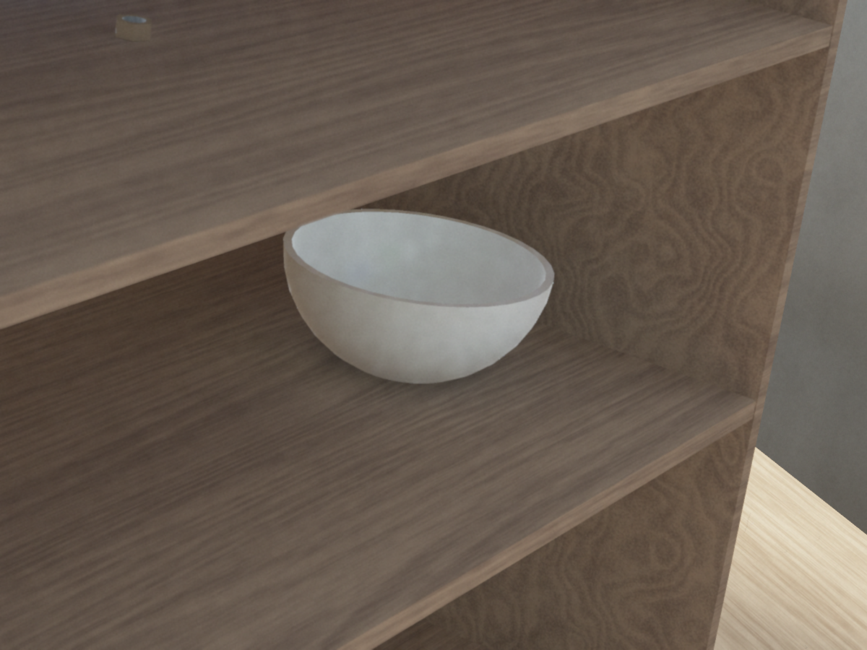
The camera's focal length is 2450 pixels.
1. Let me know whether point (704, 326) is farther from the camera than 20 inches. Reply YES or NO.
YES
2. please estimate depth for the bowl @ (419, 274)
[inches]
The bowl @ (419, 274) is at a depth of 35.1 inches.
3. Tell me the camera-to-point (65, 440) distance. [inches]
Point (65, 440) is at a depth of 29.9 inches.
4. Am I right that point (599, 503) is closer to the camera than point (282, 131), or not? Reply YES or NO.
NO
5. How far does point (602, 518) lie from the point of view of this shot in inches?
Point (602, 518) lies at roughly 36.3 inches from the camera.
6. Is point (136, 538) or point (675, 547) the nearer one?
Of point (675, 547) and point (136, 538), the one nearer the lens is point (136, 538).
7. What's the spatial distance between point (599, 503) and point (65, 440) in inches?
Going straight from point (599, 503) to point (65, 440) covers 6.7 inches.
